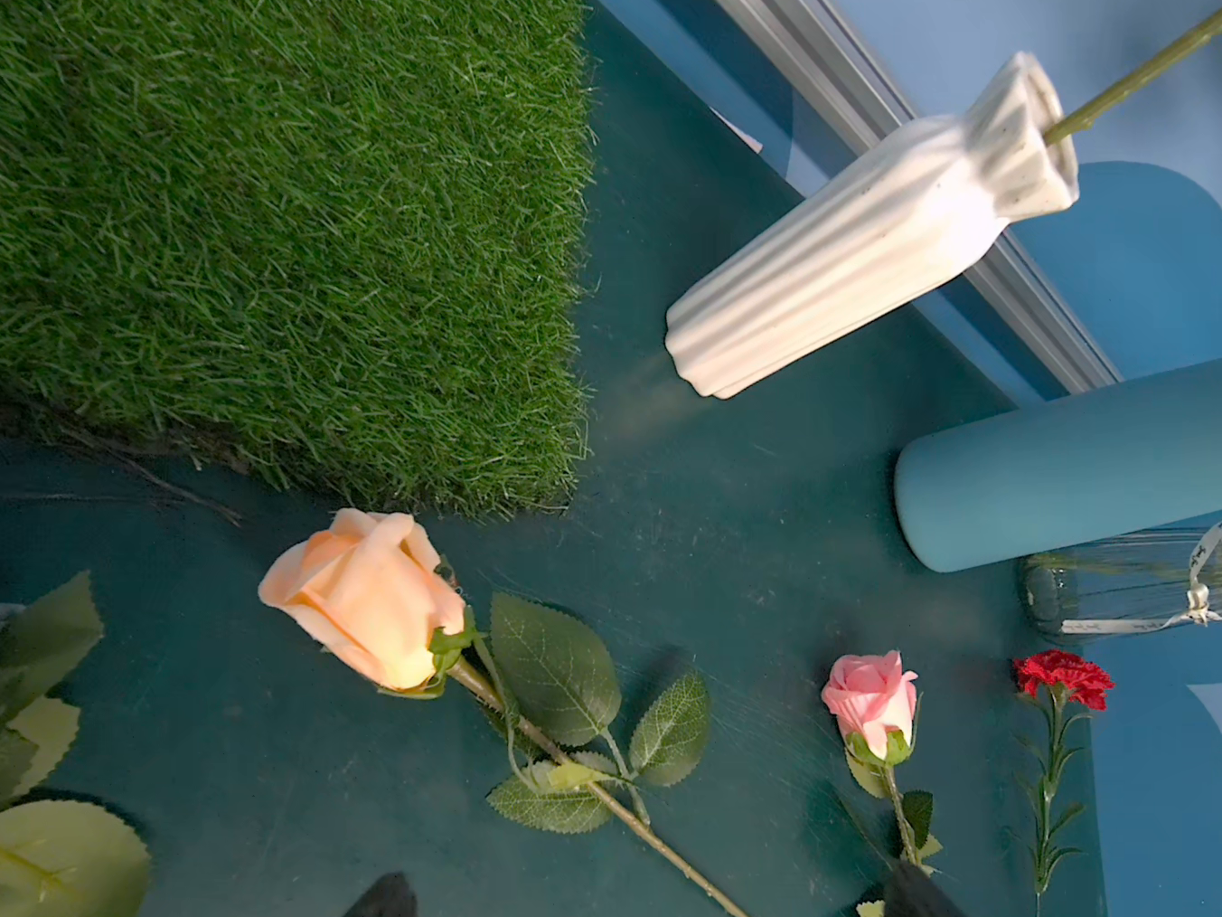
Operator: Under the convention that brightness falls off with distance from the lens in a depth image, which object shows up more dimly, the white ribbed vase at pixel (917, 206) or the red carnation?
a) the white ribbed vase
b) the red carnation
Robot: b) the red carnation
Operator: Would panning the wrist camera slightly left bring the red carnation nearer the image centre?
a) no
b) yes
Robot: a) no
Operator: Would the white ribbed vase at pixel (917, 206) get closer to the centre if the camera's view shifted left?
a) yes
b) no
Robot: b) no
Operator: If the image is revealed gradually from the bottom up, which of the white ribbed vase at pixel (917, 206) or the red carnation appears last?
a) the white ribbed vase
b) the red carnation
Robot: a) the white ribbed vase
